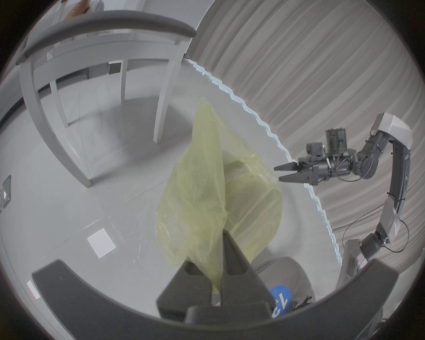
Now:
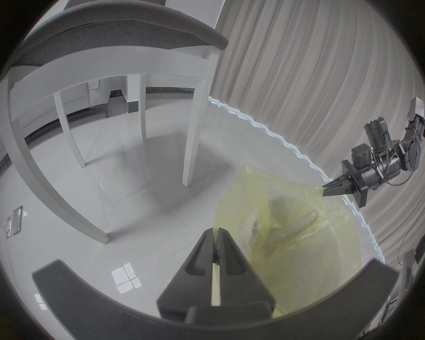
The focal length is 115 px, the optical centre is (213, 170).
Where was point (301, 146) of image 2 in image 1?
[273, 126]
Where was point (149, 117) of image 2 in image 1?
[129, 79]
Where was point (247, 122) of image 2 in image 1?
[226, 94]
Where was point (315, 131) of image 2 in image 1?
[289, 115]
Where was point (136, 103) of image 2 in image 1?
[118, 66]
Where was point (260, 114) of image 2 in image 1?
[240, 89]
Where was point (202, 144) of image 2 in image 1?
[175, 109]
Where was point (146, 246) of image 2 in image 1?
[121, 187]
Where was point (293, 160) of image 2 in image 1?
[261, 136]
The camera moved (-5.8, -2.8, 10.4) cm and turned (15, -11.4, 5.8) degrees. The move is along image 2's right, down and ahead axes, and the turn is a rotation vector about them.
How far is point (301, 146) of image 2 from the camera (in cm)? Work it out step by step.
Same point in image 1: (273, 126)
Lens distortion: too large to triangulate
Depth ≈ 103.7 cm
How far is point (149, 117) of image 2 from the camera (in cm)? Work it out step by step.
Same point in image 1: (129, 79)
Lens distortion: too large to triangulate
Depth ≈ 76.1 cm
